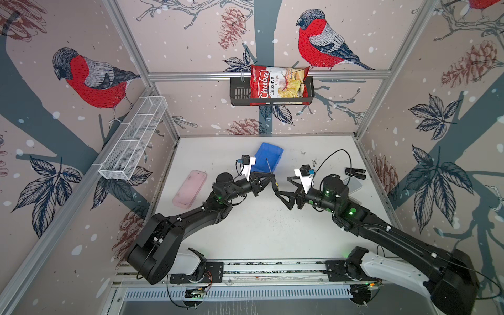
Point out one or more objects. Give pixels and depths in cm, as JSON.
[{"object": "black stapler", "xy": [357, 173], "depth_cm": 102.1}]
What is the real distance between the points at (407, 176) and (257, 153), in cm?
71.9
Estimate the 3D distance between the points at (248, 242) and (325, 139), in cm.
79.7
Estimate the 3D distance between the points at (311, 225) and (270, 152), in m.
0.457
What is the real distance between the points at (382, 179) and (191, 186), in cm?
103.0
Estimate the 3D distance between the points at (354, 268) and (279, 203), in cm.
39.6
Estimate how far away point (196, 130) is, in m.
1.244
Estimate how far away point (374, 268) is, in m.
0.592
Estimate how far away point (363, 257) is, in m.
0.646
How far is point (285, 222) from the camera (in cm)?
87.8
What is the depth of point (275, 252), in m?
0.809
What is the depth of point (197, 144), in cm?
121.7
